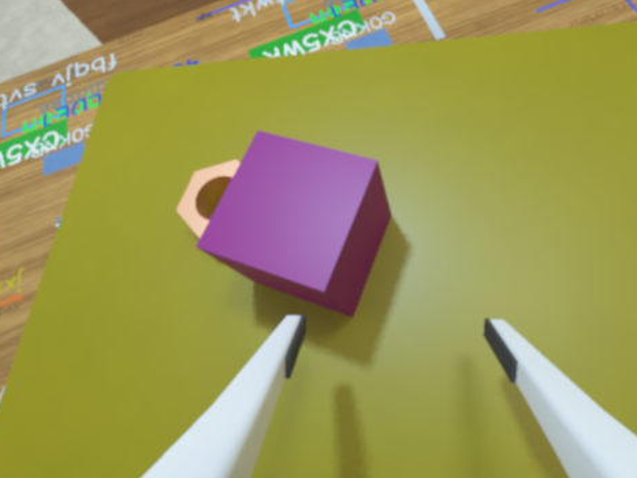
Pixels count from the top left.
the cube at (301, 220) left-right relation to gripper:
left
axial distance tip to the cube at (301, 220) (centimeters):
1.6
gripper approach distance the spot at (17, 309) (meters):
0.072
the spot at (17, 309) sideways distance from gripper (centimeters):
left 19.6
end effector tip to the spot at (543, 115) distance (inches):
5.7
